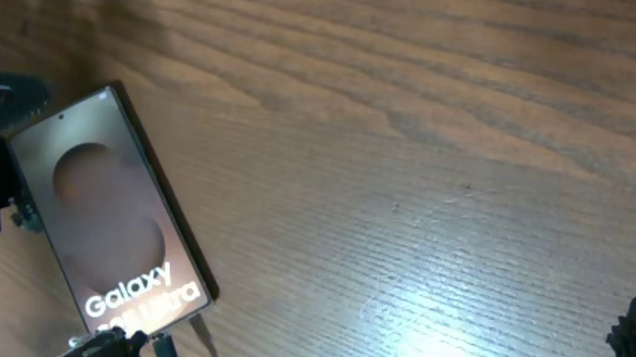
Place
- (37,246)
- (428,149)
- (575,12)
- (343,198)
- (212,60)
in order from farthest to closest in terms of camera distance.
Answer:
(37,246), (212,60), (343,198), (428,149), (575,12)

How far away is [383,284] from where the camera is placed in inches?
10.13

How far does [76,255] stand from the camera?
0.336 meters

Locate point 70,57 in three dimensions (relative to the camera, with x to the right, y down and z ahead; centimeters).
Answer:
(-17.8, -8.8, 36.7)

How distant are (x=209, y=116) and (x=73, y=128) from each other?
0.102m

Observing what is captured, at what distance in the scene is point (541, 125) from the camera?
21.6cm

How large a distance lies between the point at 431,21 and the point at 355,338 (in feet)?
0.570

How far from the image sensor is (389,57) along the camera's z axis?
0.822ft

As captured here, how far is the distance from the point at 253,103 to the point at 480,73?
133mm

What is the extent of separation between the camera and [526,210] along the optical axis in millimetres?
221

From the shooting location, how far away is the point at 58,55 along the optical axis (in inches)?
14.68

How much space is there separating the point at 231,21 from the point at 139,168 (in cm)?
11.4

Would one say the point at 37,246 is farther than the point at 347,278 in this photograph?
Yes

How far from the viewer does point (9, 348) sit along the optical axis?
1.384ft

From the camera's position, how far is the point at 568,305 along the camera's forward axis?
214 millimetres

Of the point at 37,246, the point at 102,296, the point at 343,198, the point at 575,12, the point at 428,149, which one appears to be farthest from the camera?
the point at 37,246

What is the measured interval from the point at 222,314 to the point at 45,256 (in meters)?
0.174

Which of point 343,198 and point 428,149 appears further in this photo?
point 343,198

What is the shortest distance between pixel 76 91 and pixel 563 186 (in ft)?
1.088

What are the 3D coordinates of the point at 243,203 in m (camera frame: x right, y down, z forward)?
(-0.044, 0.015, 0.299)

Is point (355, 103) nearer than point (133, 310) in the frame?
Yes

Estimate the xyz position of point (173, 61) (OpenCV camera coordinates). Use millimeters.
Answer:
(-92, -75, 321)

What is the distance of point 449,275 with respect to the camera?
0.240m
